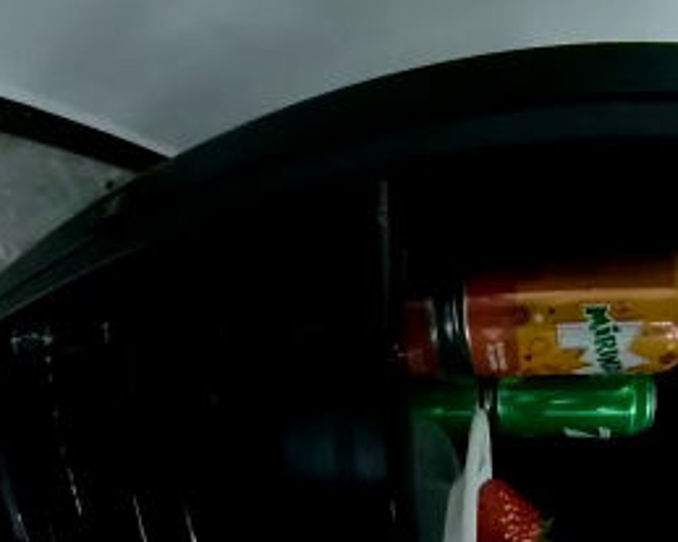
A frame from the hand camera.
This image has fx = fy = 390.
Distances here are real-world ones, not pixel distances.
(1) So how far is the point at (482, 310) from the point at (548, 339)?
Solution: They're about 3.0 cm apart.
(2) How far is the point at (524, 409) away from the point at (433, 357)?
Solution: They're about 9.9 cm apart.
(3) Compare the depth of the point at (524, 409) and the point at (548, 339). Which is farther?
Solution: The more distant is the point at (524, 409).
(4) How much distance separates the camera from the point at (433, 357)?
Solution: Maybe 17.3 cm.
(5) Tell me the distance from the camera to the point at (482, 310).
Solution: The point at (482, 310) sits about 15.9 cm away.
